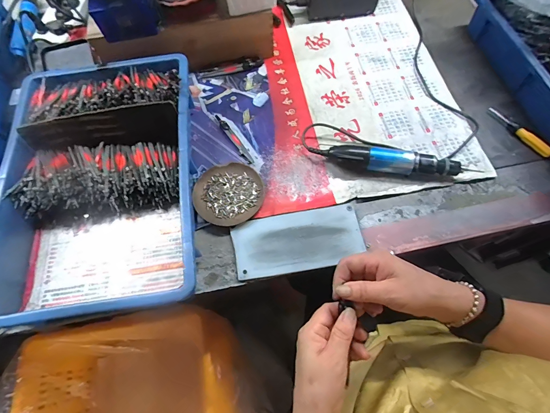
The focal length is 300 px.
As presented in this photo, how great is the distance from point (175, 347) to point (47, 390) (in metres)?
0.254

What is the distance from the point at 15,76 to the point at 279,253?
674 mm

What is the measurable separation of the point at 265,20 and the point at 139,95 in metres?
0.280

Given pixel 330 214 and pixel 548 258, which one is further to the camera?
pixel 548 258

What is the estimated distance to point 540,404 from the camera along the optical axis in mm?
243

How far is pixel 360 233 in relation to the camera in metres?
0.474

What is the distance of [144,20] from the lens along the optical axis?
0.522 m

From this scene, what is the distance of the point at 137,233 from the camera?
491 mm

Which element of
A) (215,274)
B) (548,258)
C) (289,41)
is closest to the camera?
(215,274)

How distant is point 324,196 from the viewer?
509 mm

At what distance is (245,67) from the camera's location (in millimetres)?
638

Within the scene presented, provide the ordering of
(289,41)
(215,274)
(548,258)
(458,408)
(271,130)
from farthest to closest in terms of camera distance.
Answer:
(548,258)
(289,41)
(271,130)
(215,274)
(458,408)

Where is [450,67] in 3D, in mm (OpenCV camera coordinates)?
(363, -287, 628)

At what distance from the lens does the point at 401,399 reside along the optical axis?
1.070 ft

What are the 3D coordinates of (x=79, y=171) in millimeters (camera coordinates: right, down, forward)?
(-305, -55, 475)

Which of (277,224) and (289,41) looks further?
(289,41)

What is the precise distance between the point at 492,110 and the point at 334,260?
1.407ft

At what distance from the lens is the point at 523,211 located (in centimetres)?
48.7

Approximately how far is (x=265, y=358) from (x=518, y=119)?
91.3cm

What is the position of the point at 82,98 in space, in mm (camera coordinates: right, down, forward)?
(-326, -182, 514)

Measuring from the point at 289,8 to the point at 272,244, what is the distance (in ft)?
1.805

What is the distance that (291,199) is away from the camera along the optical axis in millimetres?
510
